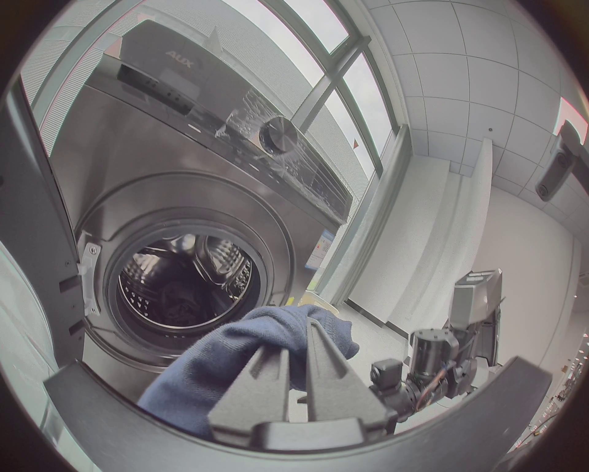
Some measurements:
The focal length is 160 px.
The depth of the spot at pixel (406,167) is 222.6 centimetres.
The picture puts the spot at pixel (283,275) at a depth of 37.2 centimetres.
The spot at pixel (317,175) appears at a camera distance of 31.3 centimetres.
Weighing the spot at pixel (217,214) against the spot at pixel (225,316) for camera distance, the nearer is the spot at pixel (217,214).
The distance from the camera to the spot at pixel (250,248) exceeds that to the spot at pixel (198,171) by 10.0 centimetres.
